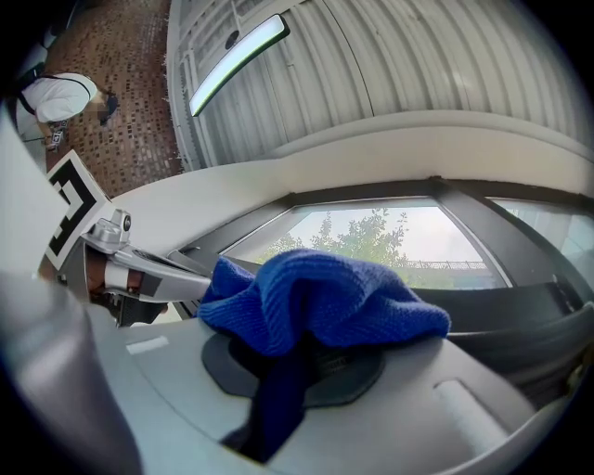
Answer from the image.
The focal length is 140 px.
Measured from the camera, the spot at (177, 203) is forty-five centimetres away.
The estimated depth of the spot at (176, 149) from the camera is one hundred thirty-one centimetres.
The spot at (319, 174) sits ninety centimetres from the camera.
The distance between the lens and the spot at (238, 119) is one hundred twenty-four centimetres.
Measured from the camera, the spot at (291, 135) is one hundred ten centimetres away.
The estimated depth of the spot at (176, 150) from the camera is one hundred thirty-two centimetres.
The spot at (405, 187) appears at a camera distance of sixty-five centimetres.
